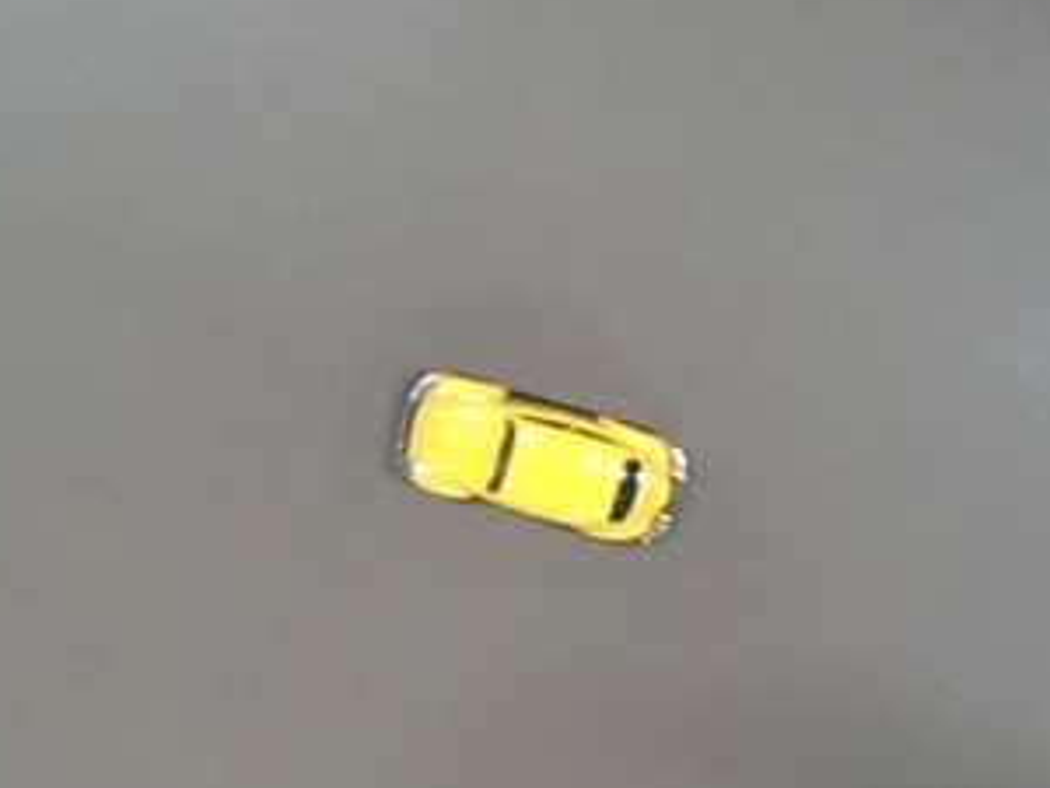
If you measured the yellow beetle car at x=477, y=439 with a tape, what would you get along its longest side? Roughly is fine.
11cm
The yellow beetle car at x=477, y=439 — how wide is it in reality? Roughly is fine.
4cm
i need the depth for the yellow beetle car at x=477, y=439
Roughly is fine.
52cm
